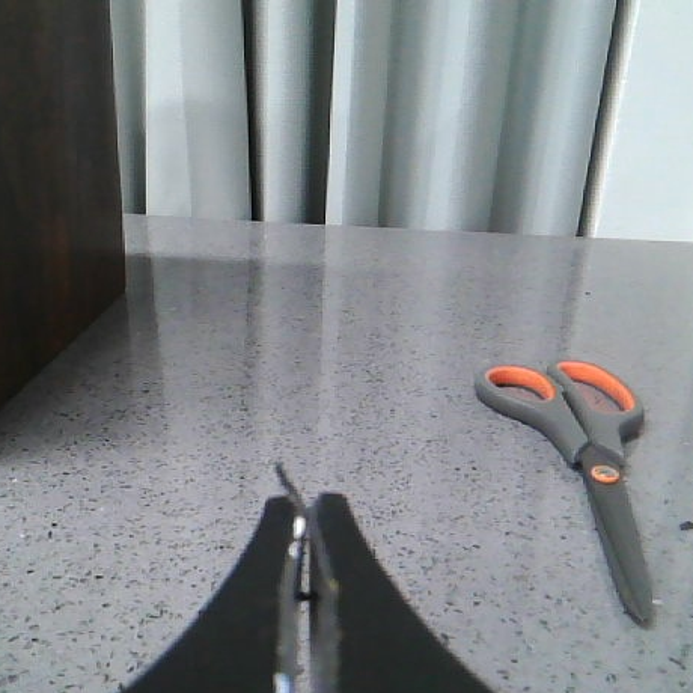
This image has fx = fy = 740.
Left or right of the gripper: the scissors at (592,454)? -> right
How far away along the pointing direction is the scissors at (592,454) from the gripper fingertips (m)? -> 0.187
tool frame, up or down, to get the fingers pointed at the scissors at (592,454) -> down
